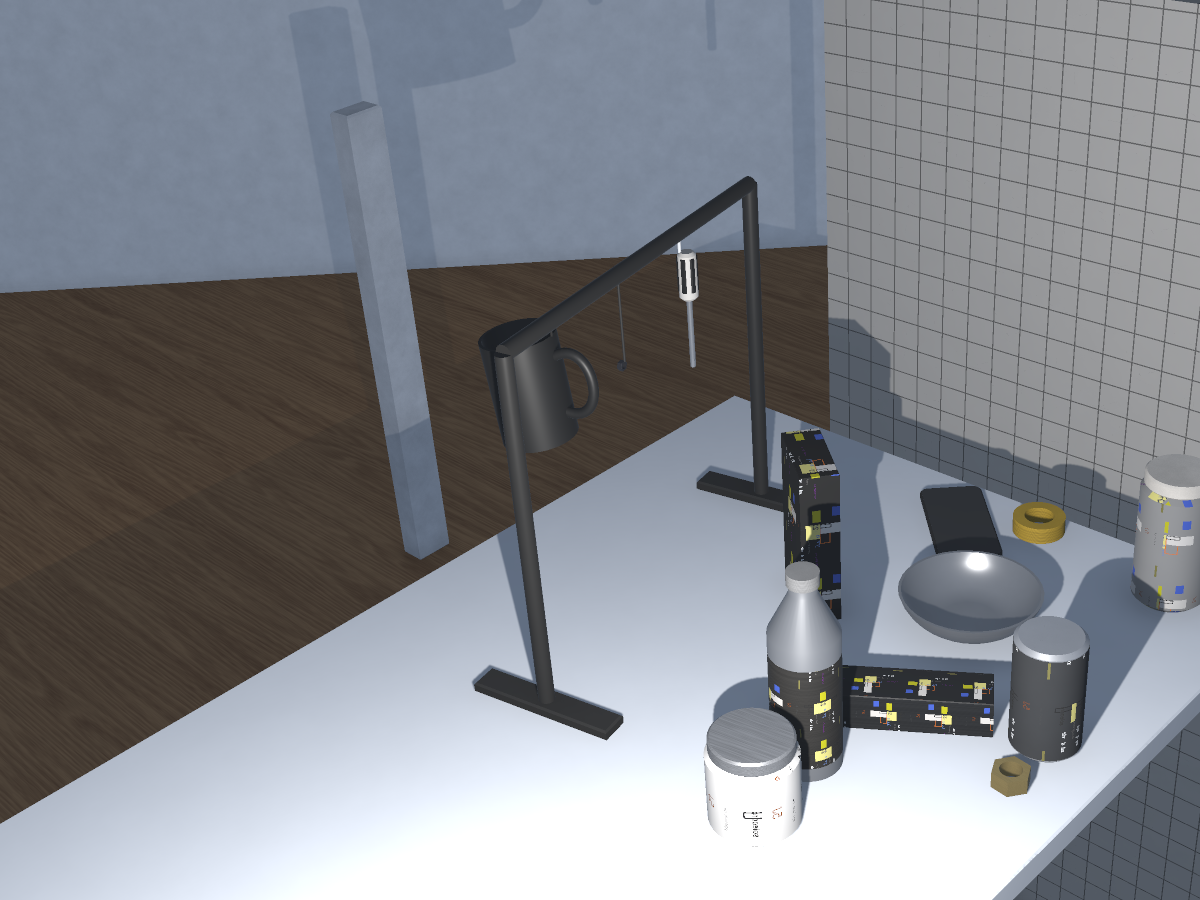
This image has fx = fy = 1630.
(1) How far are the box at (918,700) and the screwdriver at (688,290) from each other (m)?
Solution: 0.46
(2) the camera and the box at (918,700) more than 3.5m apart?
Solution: no
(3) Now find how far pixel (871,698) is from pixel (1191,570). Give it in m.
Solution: 0.37
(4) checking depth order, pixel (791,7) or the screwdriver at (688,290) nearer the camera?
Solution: screwdriver at (688,290)
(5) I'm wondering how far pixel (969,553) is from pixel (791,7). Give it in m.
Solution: 2.93
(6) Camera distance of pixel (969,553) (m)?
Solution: 1.71
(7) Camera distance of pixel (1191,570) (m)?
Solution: 1.63
